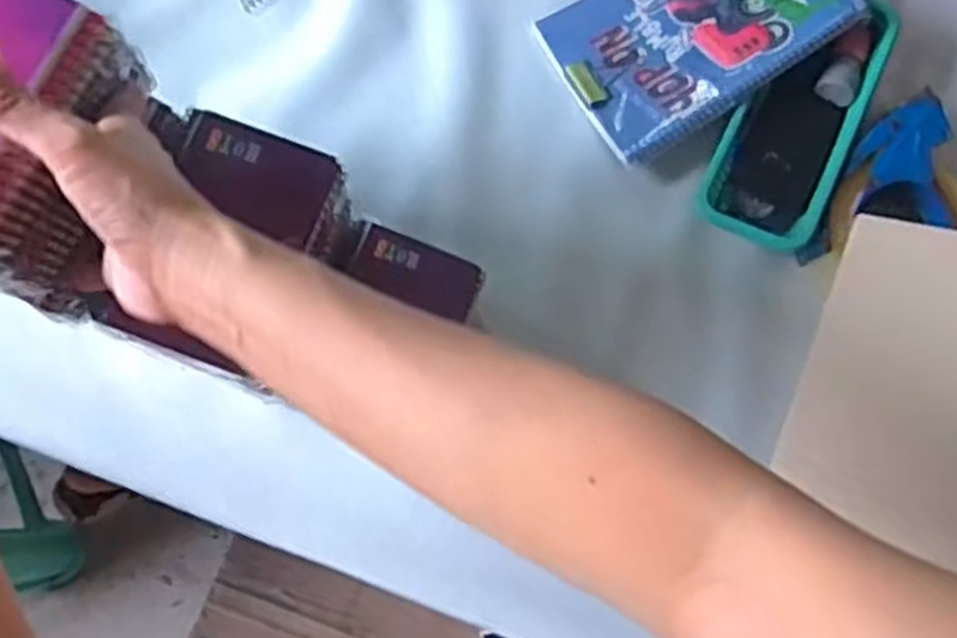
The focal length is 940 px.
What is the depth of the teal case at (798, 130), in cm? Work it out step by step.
Endpoints: (869, 0), (780, 254)
True span ~ 21.3 cm
Span in pixels = sqrt((869 - 780)**2 + (254 - 0)**2) = 269 px
Distance = focal length * true span / span in pixels = 940 * 21.3 / 269 = 74.4 cm
